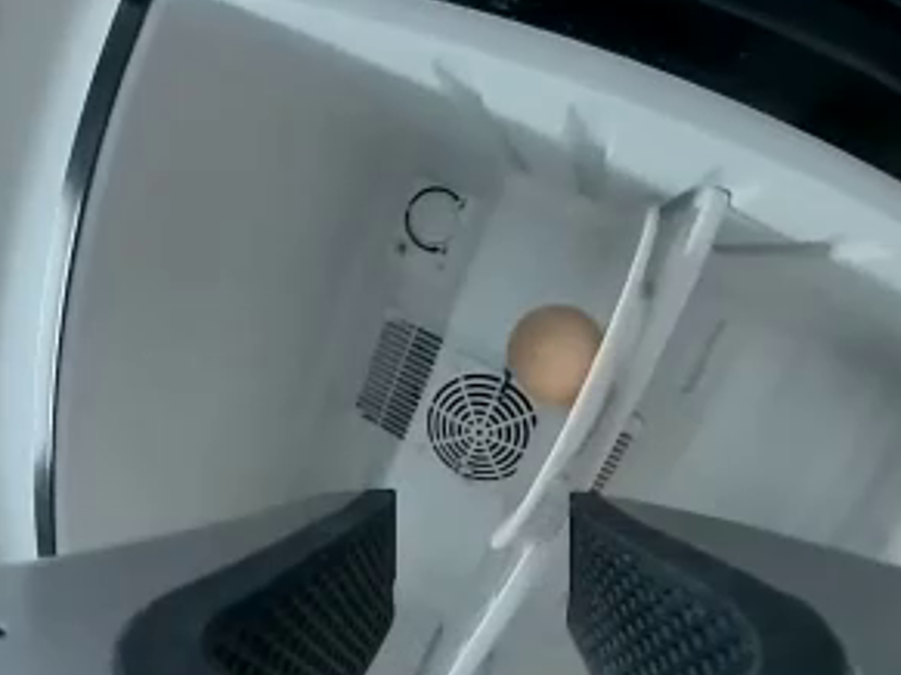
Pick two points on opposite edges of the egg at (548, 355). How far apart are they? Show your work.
True size ≈ 3.9 cm
Opposite edges: (529, 397), (571, 307)
Size in pixels = √((571 - 529)² + (397 - 307)²) = 99 px
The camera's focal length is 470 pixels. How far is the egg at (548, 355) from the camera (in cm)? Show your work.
Depth = focal length · true size / size in pixels = 470 · 3.9 / 99 = 18.5 cm
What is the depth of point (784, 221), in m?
0.121
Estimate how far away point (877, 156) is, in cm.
8.2
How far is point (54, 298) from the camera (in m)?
0.155
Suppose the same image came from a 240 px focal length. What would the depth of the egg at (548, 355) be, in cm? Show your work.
Depth = focal length · true size / size in pixels = 240 · 3.9 / 99 = 9.5 cm
